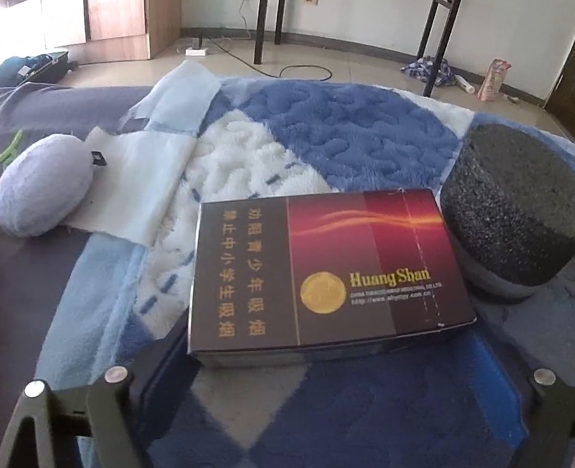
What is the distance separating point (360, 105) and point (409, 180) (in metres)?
0.062

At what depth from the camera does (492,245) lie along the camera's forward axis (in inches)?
3.77

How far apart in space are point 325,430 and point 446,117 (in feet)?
0.652

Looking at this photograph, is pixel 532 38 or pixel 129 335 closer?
pixel 129 335

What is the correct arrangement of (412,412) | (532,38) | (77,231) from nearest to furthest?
(412,412)
(77,231)
(532,38)

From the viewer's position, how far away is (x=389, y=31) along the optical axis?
150.9 cm

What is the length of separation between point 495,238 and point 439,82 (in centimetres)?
173.8

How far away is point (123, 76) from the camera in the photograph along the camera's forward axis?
1266mm

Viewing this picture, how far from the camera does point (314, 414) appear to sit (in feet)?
0.298

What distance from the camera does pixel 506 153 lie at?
99 mm

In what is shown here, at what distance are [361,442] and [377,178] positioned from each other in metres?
0.117

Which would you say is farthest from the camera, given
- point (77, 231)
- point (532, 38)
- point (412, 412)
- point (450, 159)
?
point (532, 38)

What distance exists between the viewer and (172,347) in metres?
0.088

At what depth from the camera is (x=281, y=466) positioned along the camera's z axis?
3.17 inches

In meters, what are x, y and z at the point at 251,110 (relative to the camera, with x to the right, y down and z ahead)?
(-0.021, -0.069, 0.176)

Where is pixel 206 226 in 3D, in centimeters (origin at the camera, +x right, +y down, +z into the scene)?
(-2.8, -0.3, 11.0)

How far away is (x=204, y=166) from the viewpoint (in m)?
0.150

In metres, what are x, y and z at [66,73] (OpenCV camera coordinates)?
(-1.198, -0.810, 1.297)

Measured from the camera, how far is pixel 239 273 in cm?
10.0

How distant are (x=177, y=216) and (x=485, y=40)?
6.860ft

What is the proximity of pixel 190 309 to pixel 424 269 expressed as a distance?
7.3cm

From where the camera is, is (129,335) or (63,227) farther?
(63,227)

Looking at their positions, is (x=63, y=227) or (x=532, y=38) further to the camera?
(x=532, y=38)
